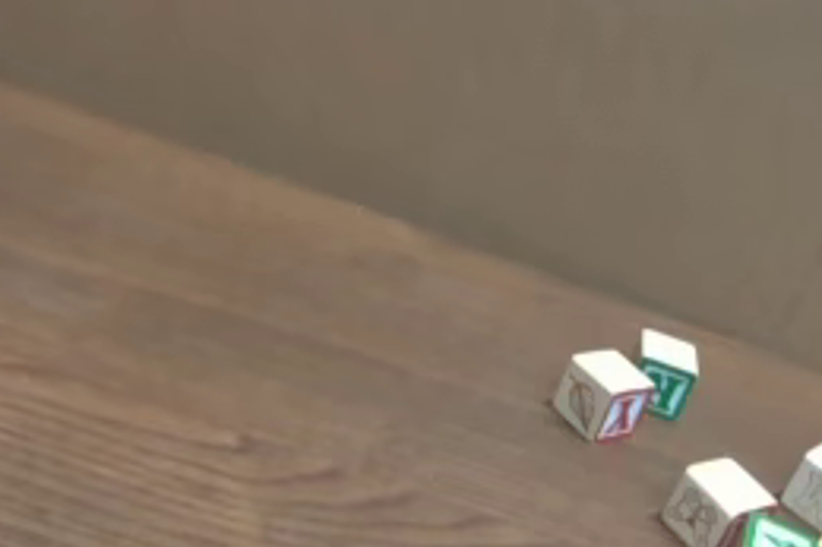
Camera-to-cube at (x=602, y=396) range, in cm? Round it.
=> 47 cm
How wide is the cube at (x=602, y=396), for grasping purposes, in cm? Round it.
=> 4 cm
